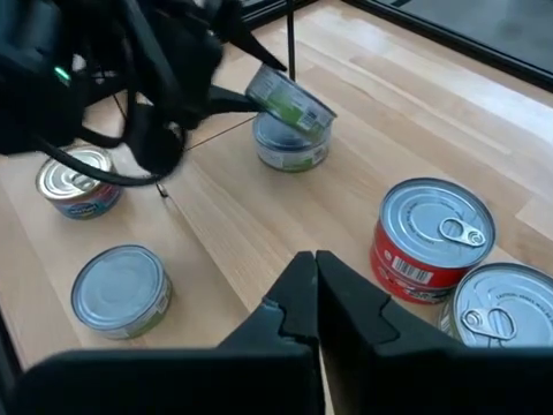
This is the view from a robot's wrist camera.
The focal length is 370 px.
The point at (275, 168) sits 45.9 cm from the camera.
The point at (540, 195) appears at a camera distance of 42.4 cm.
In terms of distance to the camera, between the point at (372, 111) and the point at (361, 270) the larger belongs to the point at (372, 111).
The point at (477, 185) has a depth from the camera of 43.9 cm.
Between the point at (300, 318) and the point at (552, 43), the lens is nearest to the point at (300, 318).
